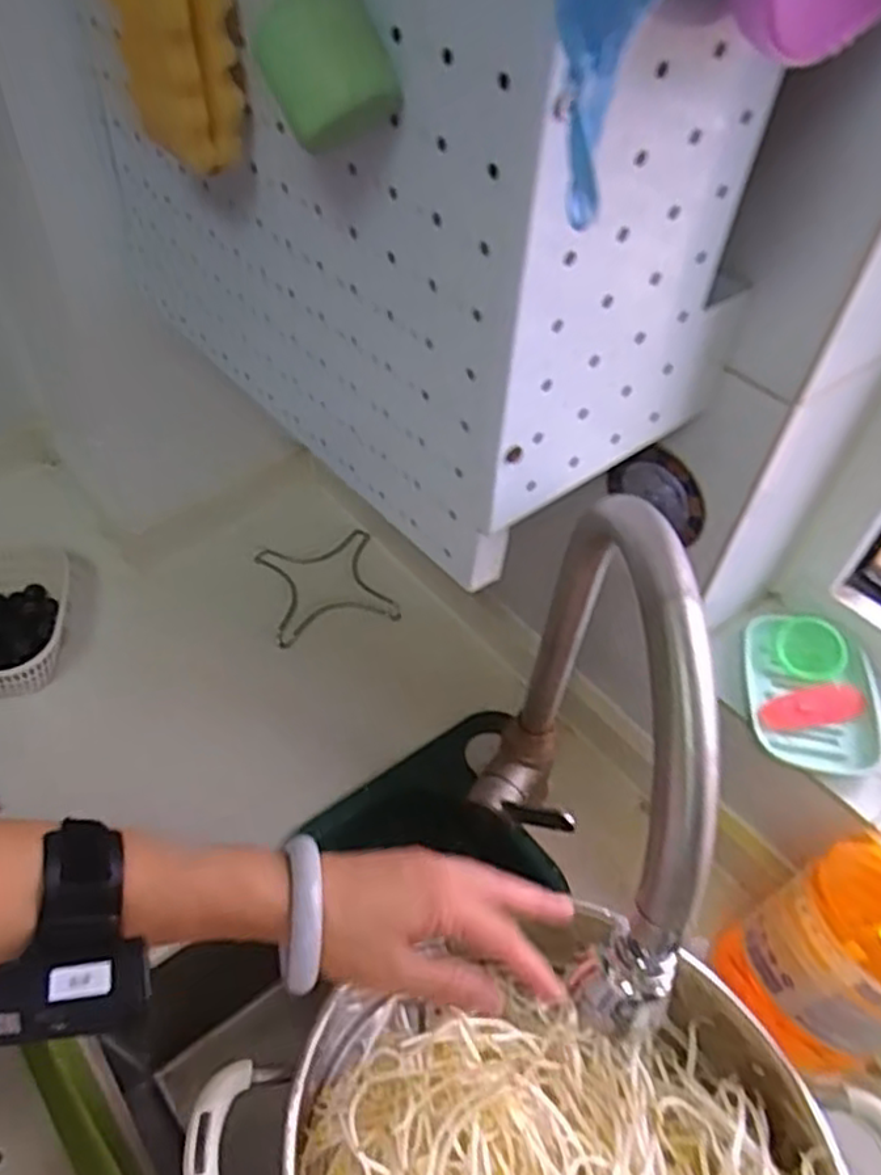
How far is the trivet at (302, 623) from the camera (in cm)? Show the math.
Edge pixels: (275, 639), (400, 608)
Real size ≈ 13.6 cm
Size in pixels = √((400 - 275)² + (639 - 608)²) = 129 px
Focal length ≈ 830 px
Depth = focal length · real size / size in pixels = 830 · 13.6 / 129 = 87.5 cm
